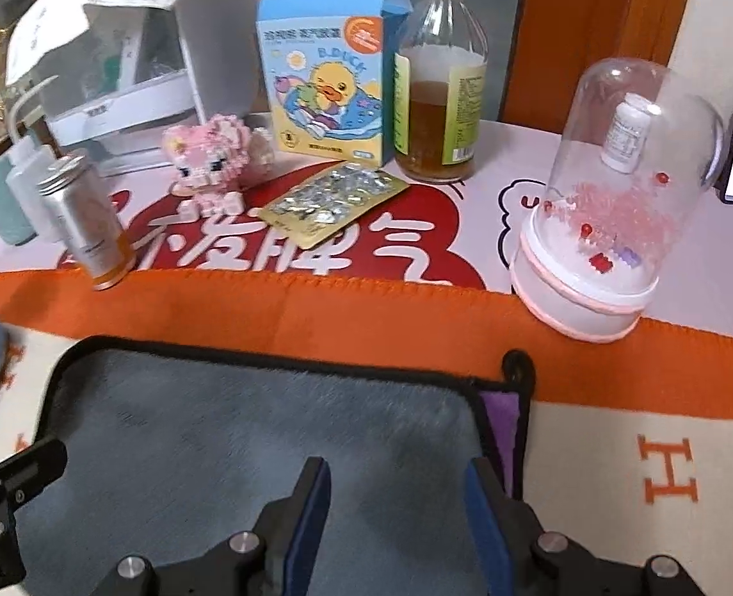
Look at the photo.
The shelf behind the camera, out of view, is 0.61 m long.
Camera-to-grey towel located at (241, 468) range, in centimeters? It's about 17.8 centimeters away.
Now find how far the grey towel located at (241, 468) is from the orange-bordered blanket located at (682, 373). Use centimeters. Looks like 29.3 centimeters.
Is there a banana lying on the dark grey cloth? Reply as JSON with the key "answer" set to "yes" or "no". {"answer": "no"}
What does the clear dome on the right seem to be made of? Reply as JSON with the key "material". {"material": "glass or clear plastic"}
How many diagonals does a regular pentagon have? Five diagonals
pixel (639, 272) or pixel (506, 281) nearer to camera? Pixel (639, 272) is closer.
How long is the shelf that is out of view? The shelf is 0.61 m long.
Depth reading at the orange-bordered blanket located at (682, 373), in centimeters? Approximately 20.9 centimeters.
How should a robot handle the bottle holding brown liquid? Grip gently and keep it upright
